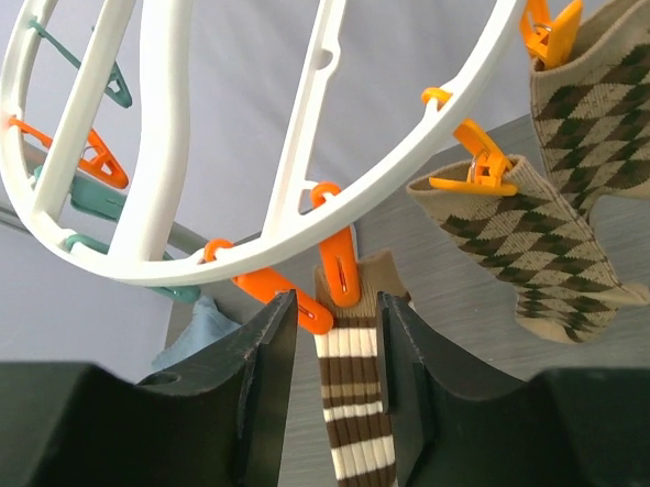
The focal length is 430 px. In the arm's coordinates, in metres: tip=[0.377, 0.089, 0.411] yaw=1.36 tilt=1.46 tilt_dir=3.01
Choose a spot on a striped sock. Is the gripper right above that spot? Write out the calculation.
Striped sock: at (349, 431)
Going straight down, the gripper lands at: (579, 444)
Error right in the image ≈ -0.048 m
Error up in the image ≈ -0.027 m, after correcting for the viewing angle (in raw pixels, the point is above the landing spot)
Image right, in the arm's axes = (cos(yaw), sin(yaw)) = (cos(1.36), sin(1.36)) = (0.209, 0.978)
Image up, in the arm's axes = (-sin(yaw), cos(yaw)) = (-0.978, 0.209)
Move = error right × image right + error up × image up = -0.048 × (0.209, 0.978) + (-0.027) × (-0.978, 0.209) = (0.016, -0.053) m
Target = tip + move = (0.377, 0.089) + (0.016, -0.053) = (0.393, 0.036) m
Distance to move = √(0.016² + (-0.053)²) = 0.055 m
Lined up (within 0.02 m)? 0.055 ≥ 0.02, so no
